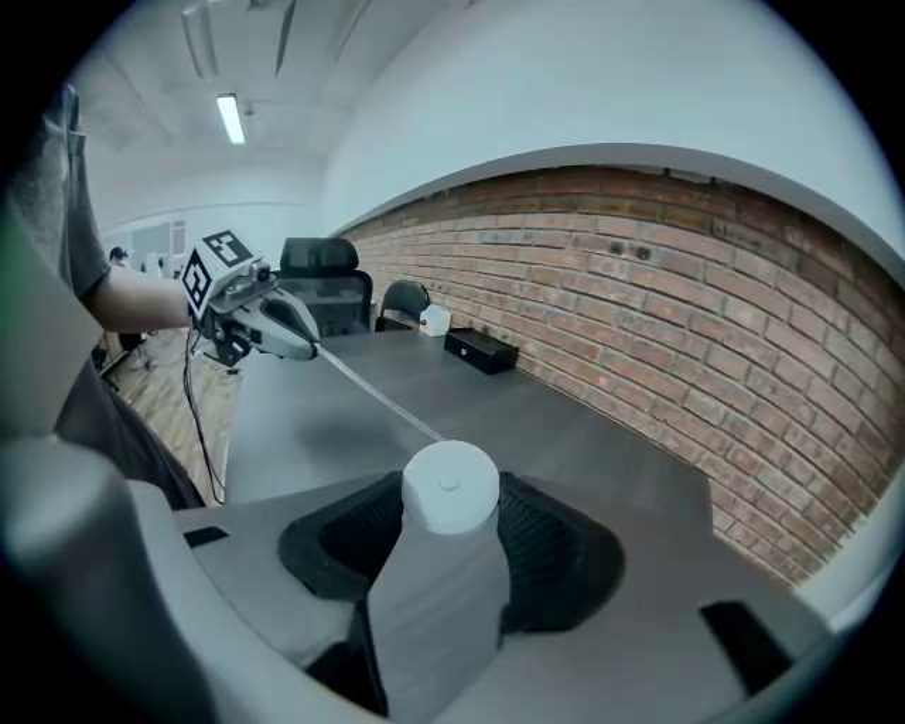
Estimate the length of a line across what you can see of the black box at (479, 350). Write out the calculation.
Physical size ≈ 26.6 cm
Edges: (445, 336), (513, 365)
Size in the image = √((513 - 445)² + (365 - 336)²) = 74 px
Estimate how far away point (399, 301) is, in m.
1.20
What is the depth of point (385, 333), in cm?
91.5
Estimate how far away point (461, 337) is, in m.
0.77
